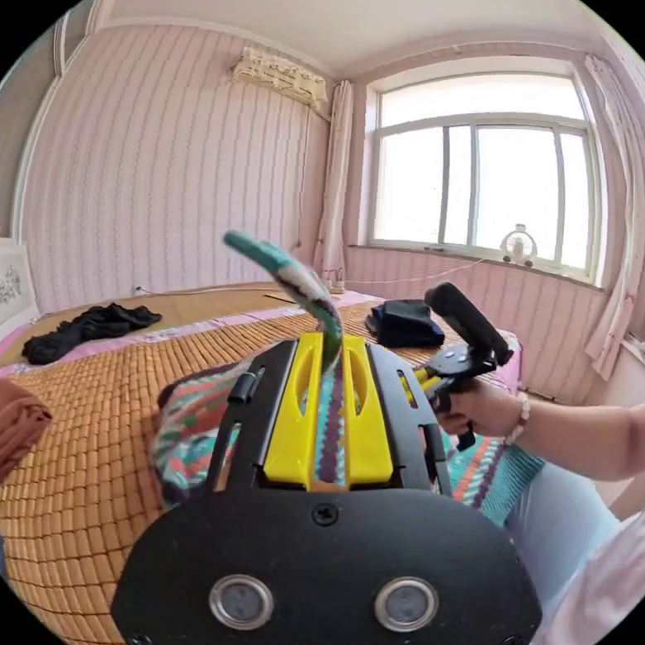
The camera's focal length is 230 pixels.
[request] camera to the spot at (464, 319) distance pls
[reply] around 23 cm
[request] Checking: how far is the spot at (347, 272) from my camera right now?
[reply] around 274 cm
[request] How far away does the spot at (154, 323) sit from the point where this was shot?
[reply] around 101 cm
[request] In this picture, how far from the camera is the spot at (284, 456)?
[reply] around 6 cm
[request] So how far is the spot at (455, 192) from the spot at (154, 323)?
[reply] around 264 cm
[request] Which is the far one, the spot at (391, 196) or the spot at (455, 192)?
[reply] the spot at (391, 196)
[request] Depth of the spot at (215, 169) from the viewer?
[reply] around 174 cm
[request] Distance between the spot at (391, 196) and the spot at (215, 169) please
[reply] around 188 cm
